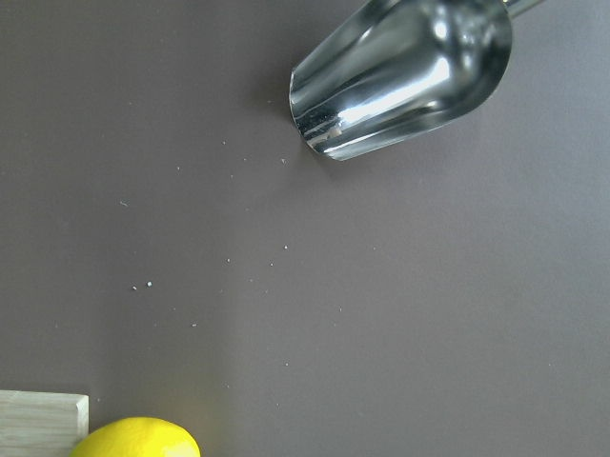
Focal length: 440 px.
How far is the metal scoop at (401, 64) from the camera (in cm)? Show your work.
Physical size ≈ 15.0 cm
Edges: (290, 103), (511, 27)
Apparent size = √((511 − 290)² + (103 − 27)²) = 234 px
Distance from the camera = focal length × physical size ÷ apparent size = 440 × 15.0 ÷ 234 = 28.2 cm
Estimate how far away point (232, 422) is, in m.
0.334
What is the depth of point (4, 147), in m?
0.316
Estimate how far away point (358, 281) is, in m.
0.330
